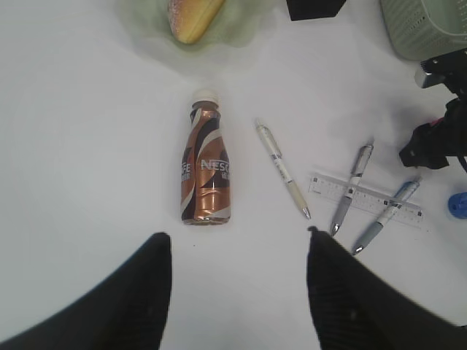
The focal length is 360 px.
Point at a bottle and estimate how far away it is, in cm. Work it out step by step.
Location: (205, 160)
Opposite edges: (182, 157), (228, 157)
Apparent span = 228 − 182 = 46 px
Physical span ≈ 5.3 cm
Distance from the camera = focal length × physical span ÷ apparent span = 360 × 5.3 ÷ 46 = 41.5 cm
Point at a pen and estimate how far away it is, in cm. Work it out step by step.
Location: (265, 134)
Opposite edges: (257, 118), (306, 217)
Apparent span = √((306 − 257)² + (217 − 118)²) = 110 px
Physical span ≈ 14.6 cm
Distance from the camera = focal length × physical span ÷ apparent span = 360 × 14.6 ÷ 110 = 47.8 cm
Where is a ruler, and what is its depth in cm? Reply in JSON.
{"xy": [368, 200], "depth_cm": 47.5}
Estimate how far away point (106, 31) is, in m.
0.473
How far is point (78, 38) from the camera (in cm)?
46.5
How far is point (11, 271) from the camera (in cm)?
39.9
